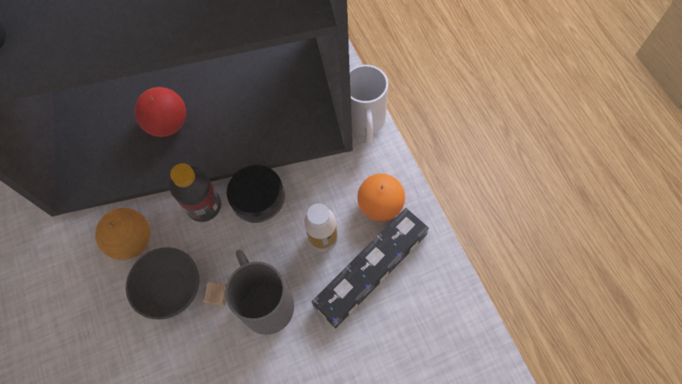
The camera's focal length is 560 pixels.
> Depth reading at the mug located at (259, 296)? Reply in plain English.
The depth is 810 mm.
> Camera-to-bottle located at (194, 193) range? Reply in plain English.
784 mm from the camera.
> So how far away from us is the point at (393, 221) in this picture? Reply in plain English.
Close to 815 mm.
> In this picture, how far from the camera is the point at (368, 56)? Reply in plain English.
Maybe 2028 mm.
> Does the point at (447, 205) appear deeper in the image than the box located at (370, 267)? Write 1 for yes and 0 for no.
1
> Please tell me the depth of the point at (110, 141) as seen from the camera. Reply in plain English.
Depth: 912 mm.
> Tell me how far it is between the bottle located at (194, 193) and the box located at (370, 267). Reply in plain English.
That's roughly 267 mm.
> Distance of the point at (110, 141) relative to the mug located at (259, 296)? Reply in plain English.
Around 360 mm, point to point.
